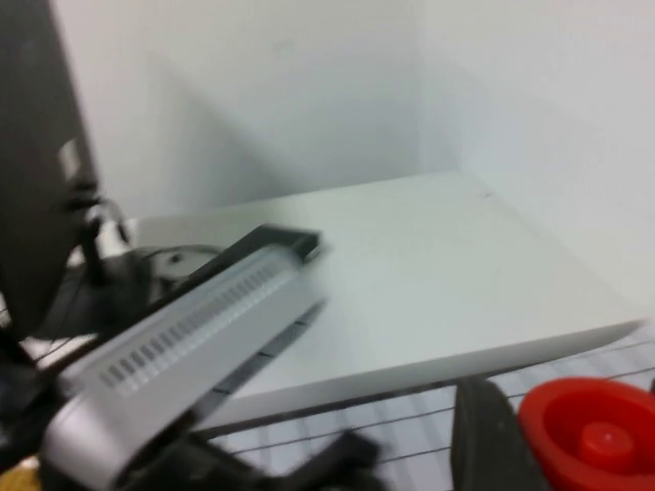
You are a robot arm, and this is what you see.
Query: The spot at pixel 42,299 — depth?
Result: approximately 72.7 centimeters
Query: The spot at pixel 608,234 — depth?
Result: approximately 77.1 centimeters
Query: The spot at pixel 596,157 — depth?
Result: approximately 76.5 centimeters
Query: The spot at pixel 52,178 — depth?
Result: approximately 82.2 centimeters
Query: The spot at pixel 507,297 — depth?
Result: approximately 79.2 centimeters
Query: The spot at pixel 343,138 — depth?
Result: approximately 134.5 centimeters
